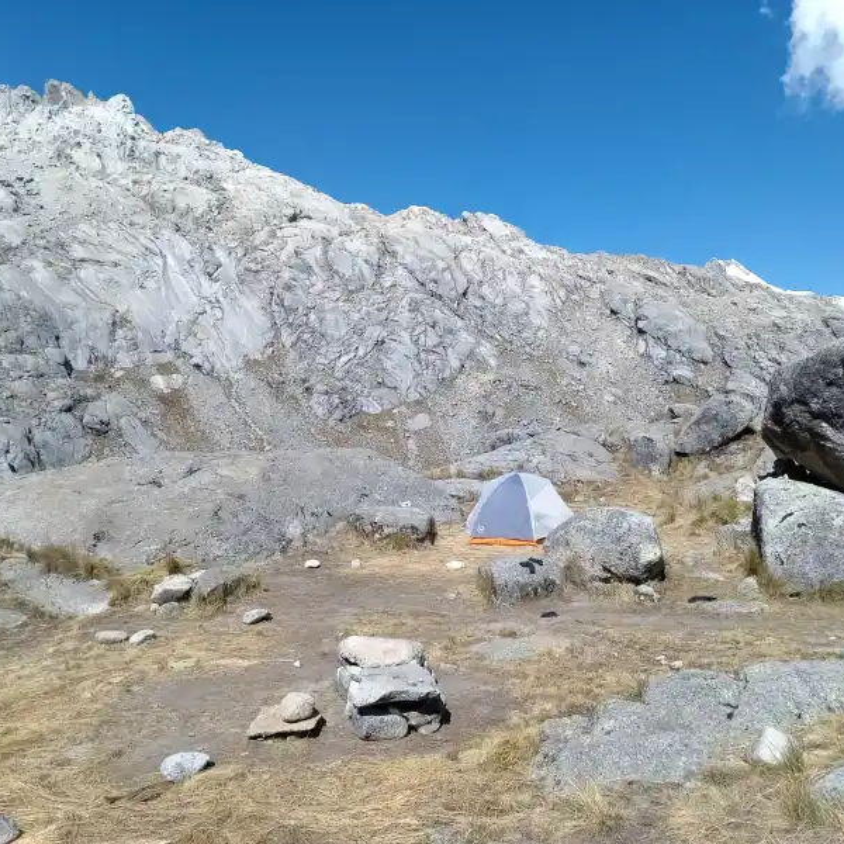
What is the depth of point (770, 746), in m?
5.30
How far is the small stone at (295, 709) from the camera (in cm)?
668.8
